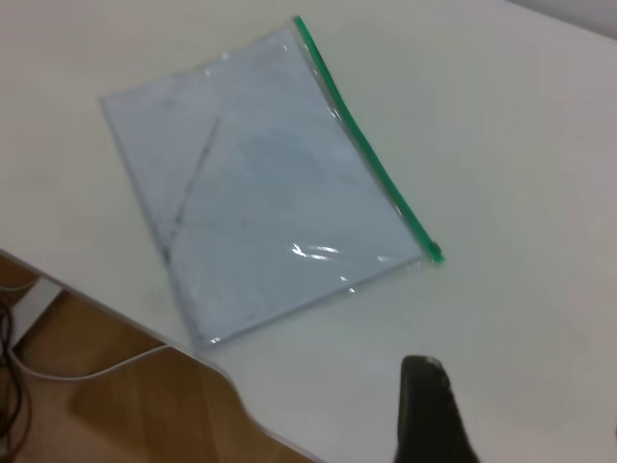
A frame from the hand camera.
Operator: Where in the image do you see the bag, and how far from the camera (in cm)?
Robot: (261, 184), 58 cm
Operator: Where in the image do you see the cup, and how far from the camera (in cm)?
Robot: No cup in this image.
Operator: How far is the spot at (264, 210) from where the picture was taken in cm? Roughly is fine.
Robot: 56 cm.
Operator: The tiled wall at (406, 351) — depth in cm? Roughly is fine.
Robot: Tiled wall not visible.
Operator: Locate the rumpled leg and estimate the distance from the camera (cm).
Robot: Can't see any rumpled leg.
